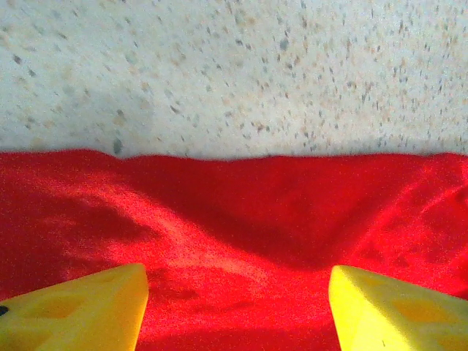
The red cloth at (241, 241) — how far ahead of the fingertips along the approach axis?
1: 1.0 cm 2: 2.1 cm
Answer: 2
